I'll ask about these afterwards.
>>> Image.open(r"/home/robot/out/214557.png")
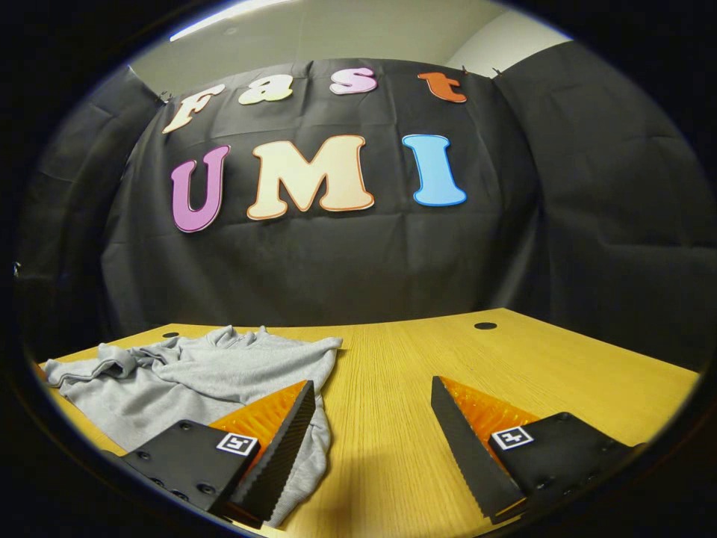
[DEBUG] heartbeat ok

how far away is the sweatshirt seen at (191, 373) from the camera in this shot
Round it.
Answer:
27 cm
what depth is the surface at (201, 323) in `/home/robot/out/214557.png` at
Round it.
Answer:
69 cm
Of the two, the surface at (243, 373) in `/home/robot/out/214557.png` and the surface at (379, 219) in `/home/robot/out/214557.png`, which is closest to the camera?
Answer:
the surface at (243, 373) in `/home/robot/out/214557.png`
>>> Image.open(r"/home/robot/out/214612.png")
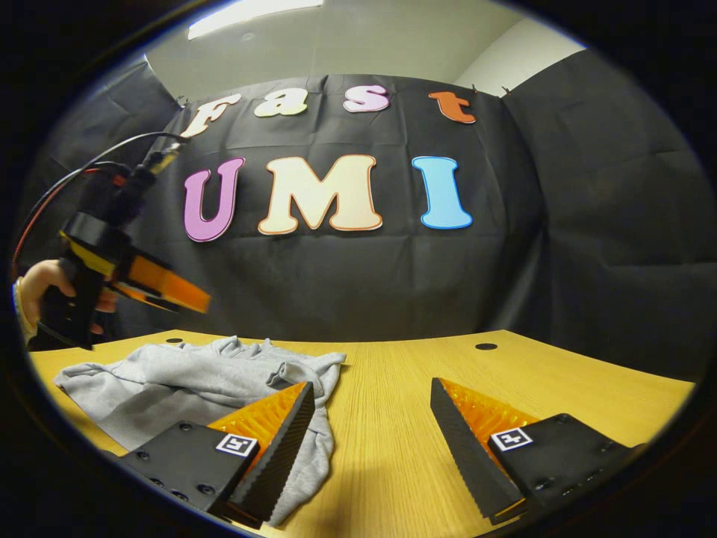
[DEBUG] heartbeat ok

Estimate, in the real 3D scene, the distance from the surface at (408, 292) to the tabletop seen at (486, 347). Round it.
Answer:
29 cm
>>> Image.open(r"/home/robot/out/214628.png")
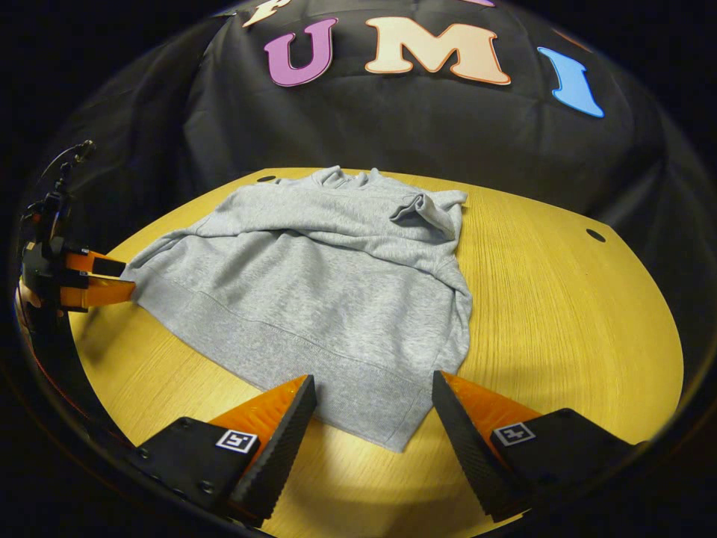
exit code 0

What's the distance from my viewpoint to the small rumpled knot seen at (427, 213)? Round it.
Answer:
26 cm
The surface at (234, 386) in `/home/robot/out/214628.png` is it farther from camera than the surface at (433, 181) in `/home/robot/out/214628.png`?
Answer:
no
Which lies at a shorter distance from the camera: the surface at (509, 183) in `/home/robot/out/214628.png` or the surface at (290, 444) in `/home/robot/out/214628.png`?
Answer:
the surface at (290, 444) in `/home/robot/out/214628.png`
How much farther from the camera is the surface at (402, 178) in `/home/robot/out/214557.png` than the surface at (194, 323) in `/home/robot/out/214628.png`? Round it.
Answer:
51 cm
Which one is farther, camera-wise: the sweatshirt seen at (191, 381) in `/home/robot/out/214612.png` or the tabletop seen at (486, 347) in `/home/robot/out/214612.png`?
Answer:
the tabletop
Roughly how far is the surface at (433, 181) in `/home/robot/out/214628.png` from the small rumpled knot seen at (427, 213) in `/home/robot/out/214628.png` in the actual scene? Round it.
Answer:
37 cm
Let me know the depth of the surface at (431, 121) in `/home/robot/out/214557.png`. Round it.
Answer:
68 cm
